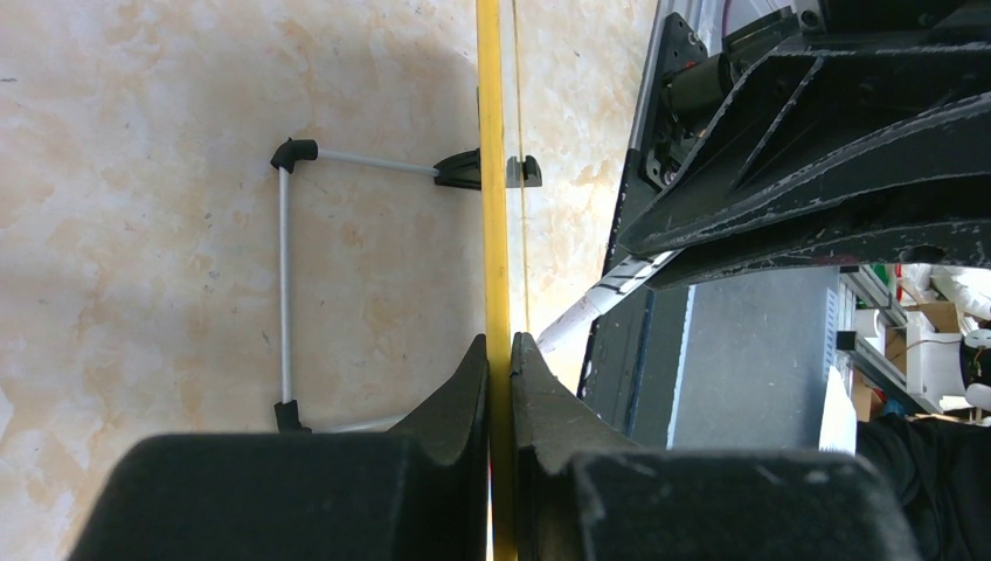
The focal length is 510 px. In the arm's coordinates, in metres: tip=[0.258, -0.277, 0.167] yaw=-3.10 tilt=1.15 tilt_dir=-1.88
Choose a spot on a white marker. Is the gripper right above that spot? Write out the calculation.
White marker: pixel (631, 274)
Going straight down, the gripper lands at: (329, 352)
Error right in the picture ~ 0.046 m
Error up in the picture ~ 0.025 m
Picture right, in the arm's axes = (cos(yaw), sin(yaw)) = (cos(-3.10), sin(-3.10)) = (-0.999, -0.042)
Picture up, in the arm's axes = (-sin(yaw), cos(yaw)) = (0.042, -0.999)
Move = error right * picture right + error up * picture up = 0.046 * (-0.999, -0.042) + 0.025 * (0.042, -0.999) = (-0.045, -0.027) m
New position = tip + move = (0.258, -0.277) + (-0.045, -0.027) = (0.213, -0.304) m
Distance to move = sqrt((-0.045)**2 + (-0.027)**2) = 0.052 m
Lined up (within 0.02 m)? 0.052 >= 0.02, so no
